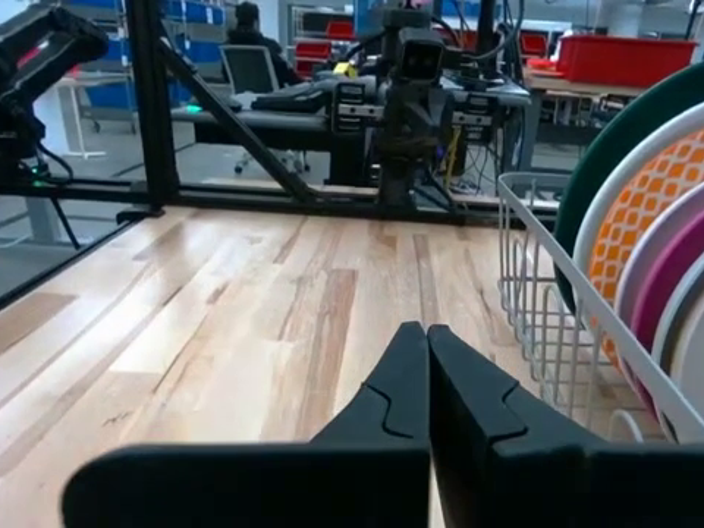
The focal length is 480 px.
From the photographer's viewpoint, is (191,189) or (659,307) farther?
(191,189)

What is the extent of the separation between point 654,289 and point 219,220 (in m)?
0.60

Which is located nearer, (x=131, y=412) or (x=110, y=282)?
(x=131, y=412)

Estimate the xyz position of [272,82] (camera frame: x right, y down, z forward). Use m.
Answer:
(-0.492, -1.125, 2.988)

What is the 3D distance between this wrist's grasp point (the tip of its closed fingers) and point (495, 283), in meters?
0.48

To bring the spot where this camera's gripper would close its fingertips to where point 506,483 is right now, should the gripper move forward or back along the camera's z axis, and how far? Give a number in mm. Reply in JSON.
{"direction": "back", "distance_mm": 54}

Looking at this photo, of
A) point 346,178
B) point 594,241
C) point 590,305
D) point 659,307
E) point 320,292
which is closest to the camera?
point 590,305

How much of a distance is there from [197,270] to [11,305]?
0.580 feet

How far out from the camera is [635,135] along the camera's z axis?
32.8cm

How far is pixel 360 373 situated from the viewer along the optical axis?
15.47 inches

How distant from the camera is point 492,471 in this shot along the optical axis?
0.193 feet

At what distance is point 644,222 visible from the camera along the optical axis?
12.77 inches

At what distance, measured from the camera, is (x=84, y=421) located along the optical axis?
33.5 centimetres

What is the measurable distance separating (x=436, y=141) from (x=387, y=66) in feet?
0.40

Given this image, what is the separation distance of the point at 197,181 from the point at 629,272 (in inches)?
29.22

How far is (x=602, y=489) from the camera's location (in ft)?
0.11

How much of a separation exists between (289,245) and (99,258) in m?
0.23

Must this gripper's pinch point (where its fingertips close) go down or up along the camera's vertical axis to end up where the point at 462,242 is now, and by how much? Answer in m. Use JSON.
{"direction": "up", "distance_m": 0.050}

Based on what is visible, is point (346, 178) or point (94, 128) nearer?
point (346, 178)

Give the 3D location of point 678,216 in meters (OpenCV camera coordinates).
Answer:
(0.211, -0.031, 0.291)

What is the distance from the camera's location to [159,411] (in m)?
0.35

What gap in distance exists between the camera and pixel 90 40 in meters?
0.81

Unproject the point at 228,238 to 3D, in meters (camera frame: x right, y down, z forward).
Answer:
(-0.169, -0.035, 0.667)

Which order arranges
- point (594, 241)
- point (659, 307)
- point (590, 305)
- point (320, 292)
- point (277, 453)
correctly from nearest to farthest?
point (277, 453)
point (590, 305)
point (659, 307)
point (594, 241)
point (320, 292)

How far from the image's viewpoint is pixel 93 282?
52.9 cm

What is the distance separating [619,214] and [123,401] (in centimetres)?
38.5

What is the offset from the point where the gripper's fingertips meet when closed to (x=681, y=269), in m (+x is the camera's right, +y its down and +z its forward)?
(0.181, -0.016, 0.165)
